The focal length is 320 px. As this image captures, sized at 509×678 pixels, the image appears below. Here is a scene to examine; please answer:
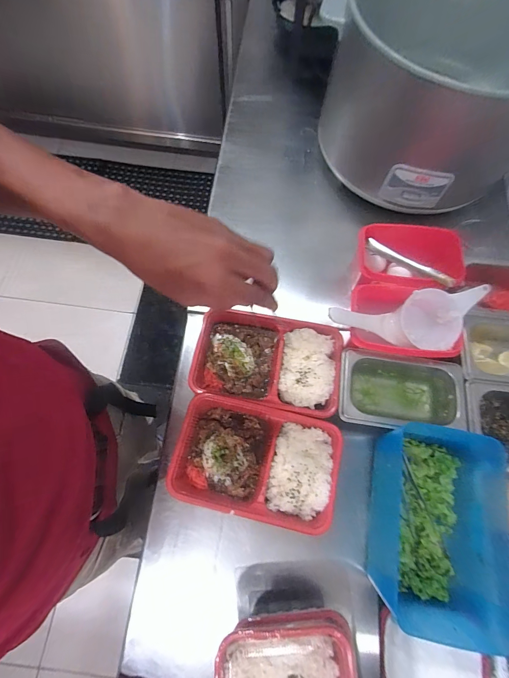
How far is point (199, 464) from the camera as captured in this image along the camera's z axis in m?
0.453

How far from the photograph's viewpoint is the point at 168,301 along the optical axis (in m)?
1.391

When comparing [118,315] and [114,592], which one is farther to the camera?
[118,315]

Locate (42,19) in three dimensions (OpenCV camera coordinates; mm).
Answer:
(-738, -1116, 1124)

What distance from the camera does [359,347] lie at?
478 millimetres

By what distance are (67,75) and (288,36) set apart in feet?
3.549

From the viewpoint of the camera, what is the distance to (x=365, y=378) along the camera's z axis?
0.503 metres

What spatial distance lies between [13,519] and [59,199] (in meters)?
0.222

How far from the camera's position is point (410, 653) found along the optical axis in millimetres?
366

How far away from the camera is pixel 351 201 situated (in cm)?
64.4

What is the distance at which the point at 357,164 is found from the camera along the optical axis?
0.655 metres

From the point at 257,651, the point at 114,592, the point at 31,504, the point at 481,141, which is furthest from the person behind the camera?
the point at 114,592

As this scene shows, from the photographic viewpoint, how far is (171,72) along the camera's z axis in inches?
49.66

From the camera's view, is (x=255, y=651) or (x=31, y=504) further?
(x=255, y=651)

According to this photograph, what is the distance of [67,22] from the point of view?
112.3cm

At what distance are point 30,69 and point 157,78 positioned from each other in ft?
1.691

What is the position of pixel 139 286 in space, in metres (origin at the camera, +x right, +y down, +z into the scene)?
(-0.498, -0.228, 1.394)

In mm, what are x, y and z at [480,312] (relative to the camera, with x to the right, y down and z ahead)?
(346, -40, 493)

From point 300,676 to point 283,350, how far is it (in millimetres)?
364

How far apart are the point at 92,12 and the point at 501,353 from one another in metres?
1.566

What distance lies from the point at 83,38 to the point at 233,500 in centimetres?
162.1

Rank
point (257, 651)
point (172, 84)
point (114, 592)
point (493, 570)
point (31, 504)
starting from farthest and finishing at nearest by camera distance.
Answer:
point (172, 84) → point (114, 592) → point (493, 570) → point (257, 651) → point (31, 504)

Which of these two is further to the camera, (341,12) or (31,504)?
(341,12)
